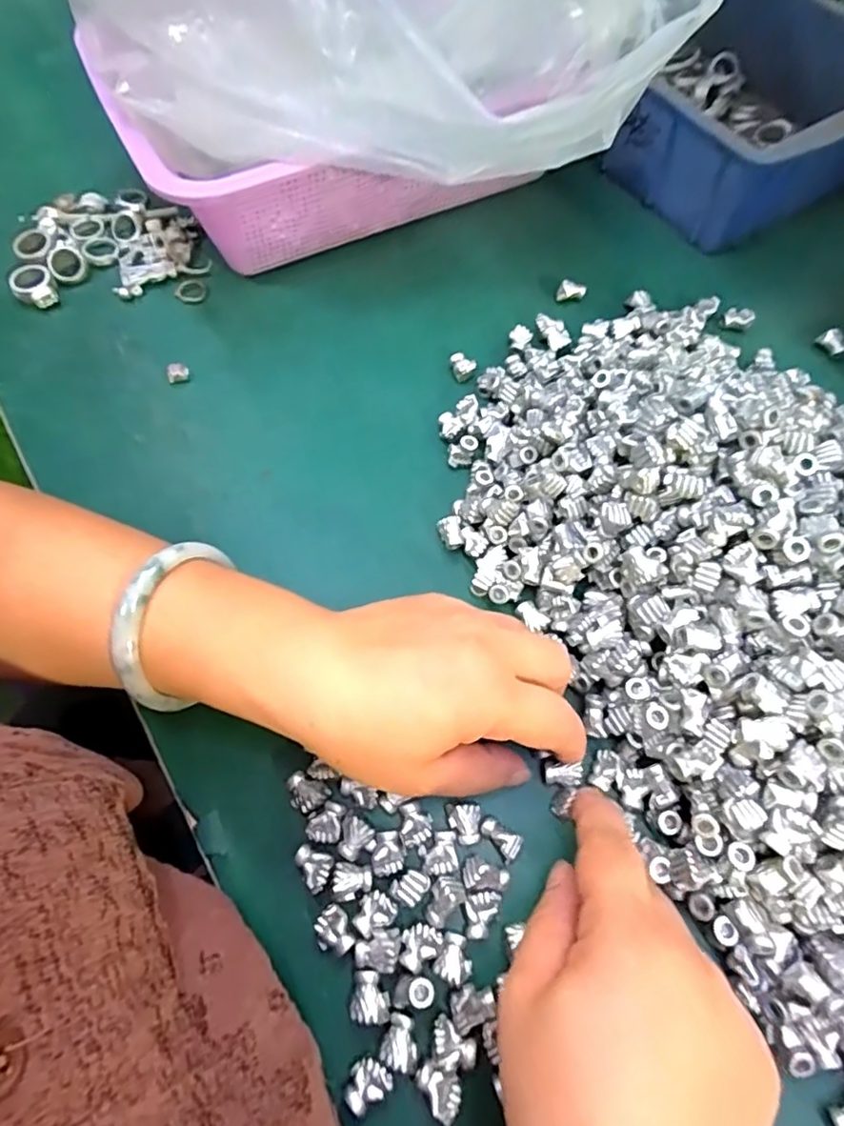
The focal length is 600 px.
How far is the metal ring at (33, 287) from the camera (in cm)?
39.0
